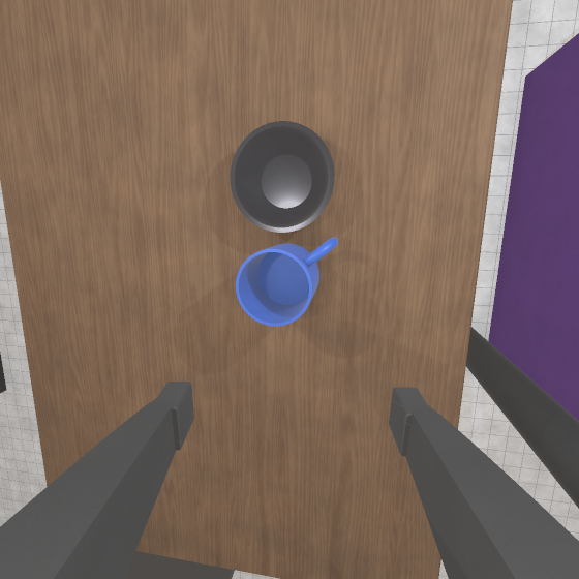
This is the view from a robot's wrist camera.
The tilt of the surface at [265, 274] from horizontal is 0 degrees.
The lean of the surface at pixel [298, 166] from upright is 90 degrees.
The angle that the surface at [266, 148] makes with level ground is 51 degrees.
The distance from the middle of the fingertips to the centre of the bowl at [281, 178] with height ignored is 5.2 inches.
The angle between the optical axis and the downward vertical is 15 degrees.
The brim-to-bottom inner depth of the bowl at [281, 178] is 1.2 inches.
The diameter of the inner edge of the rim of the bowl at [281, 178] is 4.0 inches.
